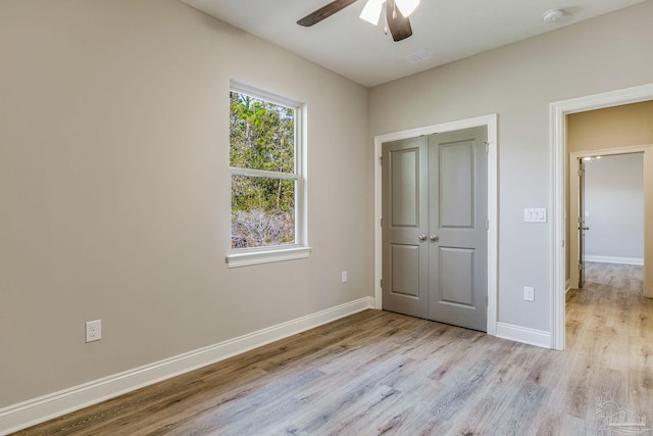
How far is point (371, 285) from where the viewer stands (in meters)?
4.21

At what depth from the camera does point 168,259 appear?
242 cm

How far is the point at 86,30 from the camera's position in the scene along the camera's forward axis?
6.68 feet

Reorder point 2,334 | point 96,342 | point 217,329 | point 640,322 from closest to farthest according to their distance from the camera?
1. point 2,334
2. point 96,342
3. point 217,329
4. point 640,322

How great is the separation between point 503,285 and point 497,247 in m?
0.36

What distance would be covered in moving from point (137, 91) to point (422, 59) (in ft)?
8.71

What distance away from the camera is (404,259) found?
3895 millimetres

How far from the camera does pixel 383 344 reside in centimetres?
301

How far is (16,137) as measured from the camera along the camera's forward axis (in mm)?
1810

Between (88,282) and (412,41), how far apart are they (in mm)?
3184

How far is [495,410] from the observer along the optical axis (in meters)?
1.98

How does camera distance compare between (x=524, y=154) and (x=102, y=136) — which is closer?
(x=102, y=136)

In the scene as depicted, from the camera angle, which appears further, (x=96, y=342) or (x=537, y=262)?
(x=537, y=262)

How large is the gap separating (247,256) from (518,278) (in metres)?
2.49

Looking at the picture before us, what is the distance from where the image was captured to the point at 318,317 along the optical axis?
139 inches

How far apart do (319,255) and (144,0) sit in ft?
8.50

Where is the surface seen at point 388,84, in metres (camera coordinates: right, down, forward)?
(0.75, -1.62, 4.00)

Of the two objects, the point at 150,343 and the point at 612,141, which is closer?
the point at 150,343

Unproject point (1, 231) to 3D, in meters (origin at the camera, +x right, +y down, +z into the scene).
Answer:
(-1.73, 0.07, 1.77)

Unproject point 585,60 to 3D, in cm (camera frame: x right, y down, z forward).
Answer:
(213, -130, 273)

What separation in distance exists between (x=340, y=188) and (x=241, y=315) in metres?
1.76

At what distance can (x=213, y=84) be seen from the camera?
2.67 meters

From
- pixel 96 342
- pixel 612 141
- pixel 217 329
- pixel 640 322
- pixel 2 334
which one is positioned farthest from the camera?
pixel 612 141
